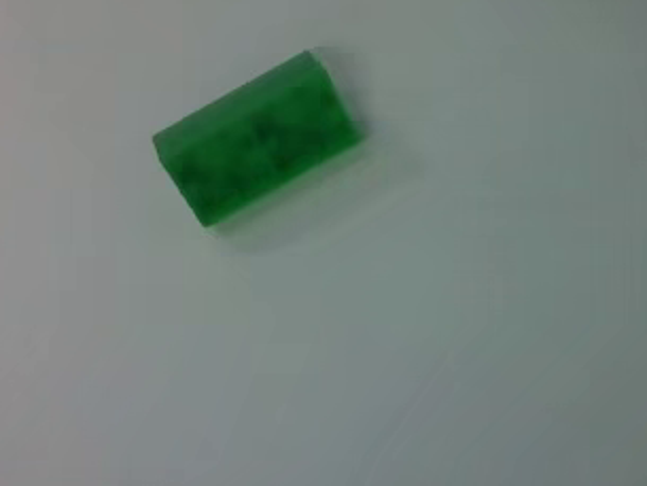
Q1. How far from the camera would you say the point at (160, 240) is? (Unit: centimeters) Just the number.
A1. 22.6

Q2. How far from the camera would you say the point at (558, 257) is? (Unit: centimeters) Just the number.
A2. 21.1

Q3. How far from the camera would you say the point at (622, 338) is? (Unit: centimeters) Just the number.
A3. 20.4

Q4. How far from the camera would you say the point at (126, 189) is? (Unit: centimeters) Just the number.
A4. 23.1

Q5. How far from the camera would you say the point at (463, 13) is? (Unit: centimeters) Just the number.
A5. 22.9

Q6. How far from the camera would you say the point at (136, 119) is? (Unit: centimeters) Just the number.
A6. 23.5

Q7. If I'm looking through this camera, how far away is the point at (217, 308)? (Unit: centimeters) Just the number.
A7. 22.0

